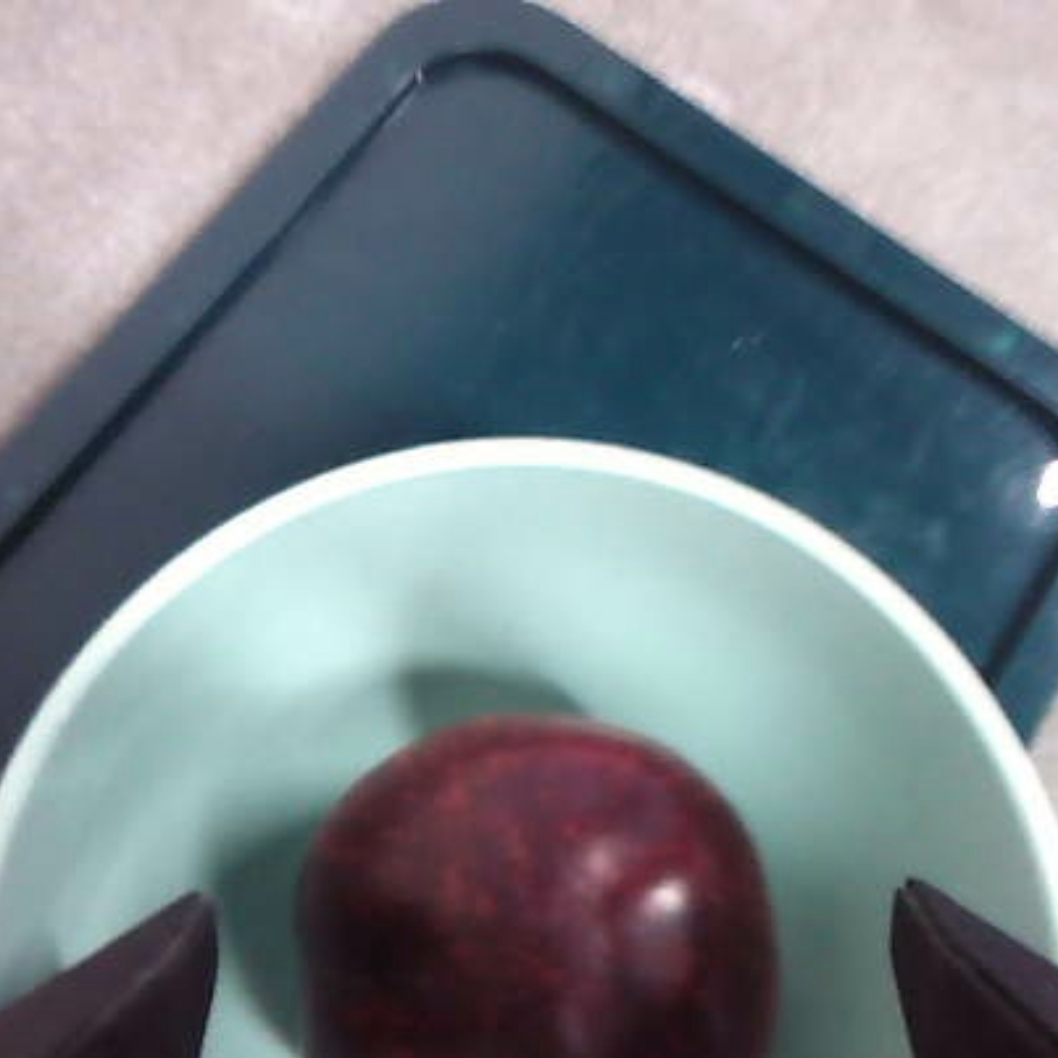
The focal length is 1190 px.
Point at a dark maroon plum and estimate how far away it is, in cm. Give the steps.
Pixel: (535, 922)
Edges: (306, 977), (775, 977)
Apparent size = 775 − 306 = 469 px
Physical size ≈ 5.2 cm
Distance = focal length × physical size / apparent size = 1190 × 5.2 / 469 = 13.2 cm
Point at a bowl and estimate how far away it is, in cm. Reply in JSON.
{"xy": [419, 590], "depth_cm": 16.1}
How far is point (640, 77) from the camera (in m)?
0.22
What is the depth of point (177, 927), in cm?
11.3
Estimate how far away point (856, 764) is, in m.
0.15
